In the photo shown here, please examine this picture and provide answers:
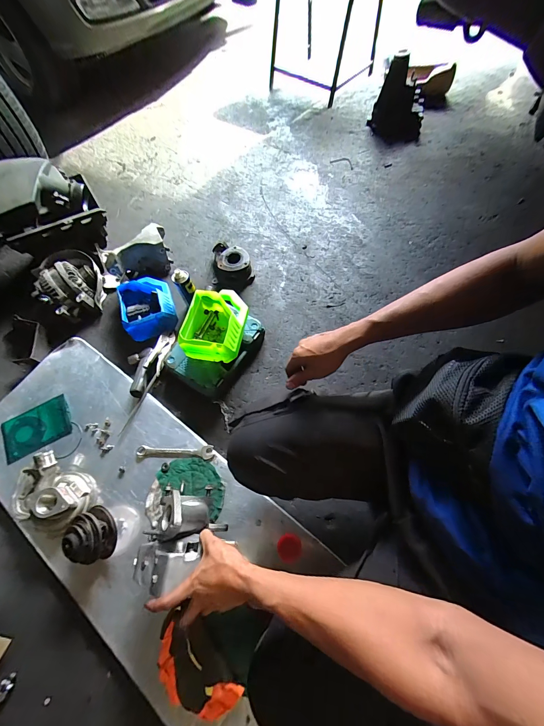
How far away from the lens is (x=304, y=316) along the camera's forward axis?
0.946 meters

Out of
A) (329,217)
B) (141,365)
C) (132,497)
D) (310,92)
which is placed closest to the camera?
(132,497)

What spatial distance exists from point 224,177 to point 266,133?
34.4 centimetres

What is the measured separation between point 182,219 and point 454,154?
1164 mm

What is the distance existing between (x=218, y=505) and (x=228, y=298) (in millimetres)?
551

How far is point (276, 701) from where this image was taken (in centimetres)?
40.4

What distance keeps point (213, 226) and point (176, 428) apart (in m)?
0.801

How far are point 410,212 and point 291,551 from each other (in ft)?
3.890

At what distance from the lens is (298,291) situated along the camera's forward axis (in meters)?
0.997

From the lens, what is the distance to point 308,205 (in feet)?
3.805

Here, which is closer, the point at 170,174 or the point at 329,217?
the point at 329,217

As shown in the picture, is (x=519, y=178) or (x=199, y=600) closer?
(x=199, y=600)

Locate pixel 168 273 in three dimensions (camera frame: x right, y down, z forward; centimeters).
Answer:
(-37.9, -32.8, 107.2)

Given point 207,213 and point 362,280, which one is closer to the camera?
point 362,280

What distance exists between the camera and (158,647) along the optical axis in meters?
0.577

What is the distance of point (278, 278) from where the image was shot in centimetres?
102.3

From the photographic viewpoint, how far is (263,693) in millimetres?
411

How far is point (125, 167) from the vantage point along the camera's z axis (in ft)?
4.355

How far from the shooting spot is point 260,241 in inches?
43.24

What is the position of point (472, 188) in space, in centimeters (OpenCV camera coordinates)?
(78.1, -67.9, 114.2)

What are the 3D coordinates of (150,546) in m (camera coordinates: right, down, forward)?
(-0.223, 0.339, 0.540)

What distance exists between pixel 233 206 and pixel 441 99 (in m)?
1.141

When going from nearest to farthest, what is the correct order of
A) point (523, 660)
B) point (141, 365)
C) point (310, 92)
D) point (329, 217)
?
point (523, 660)
point (141, 365)
point (329, 217)
point (310, 92)
